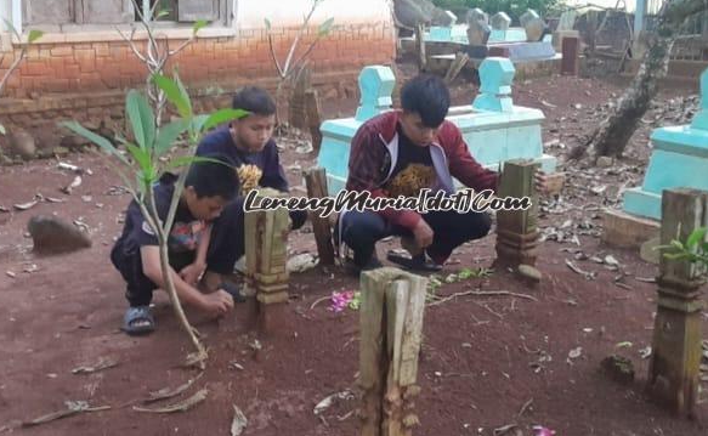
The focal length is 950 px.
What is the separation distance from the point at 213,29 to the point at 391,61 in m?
2.63

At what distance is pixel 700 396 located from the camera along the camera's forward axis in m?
3.70

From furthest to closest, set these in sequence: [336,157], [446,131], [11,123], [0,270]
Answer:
[11,123] → [336,157] → [0,270] → [446,131]

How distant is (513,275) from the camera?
452cm

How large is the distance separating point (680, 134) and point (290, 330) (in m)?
3.03

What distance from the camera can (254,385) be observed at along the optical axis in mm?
3569

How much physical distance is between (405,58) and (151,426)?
11.7m

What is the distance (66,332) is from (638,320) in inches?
105

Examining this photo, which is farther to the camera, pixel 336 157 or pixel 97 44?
pixel 97 44

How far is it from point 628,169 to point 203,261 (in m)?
4.87

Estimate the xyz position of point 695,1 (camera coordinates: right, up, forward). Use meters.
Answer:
(2.79, 1.77, 7.66)

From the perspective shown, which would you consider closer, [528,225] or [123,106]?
[528,225]

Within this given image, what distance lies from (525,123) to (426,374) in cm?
414

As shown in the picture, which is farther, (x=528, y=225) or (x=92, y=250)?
(x=92, y=250)

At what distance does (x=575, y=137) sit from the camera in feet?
33.2

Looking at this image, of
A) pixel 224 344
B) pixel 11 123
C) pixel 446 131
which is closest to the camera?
pixel 224 344

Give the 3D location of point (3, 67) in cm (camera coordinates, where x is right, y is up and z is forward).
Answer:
(-320, 137, 878)

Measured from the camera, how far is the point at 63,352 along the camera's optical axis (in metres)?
4.09

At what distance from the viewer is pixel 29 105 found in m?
9.06

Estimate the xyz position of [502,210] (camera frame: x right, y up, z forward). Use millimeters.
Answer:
(709, 35, 4528)

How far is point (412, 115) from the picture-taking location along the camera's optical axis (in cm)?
456

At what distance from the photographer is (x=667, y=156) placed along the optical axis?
576cm

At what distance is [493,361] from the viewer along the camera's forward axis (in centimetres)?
383
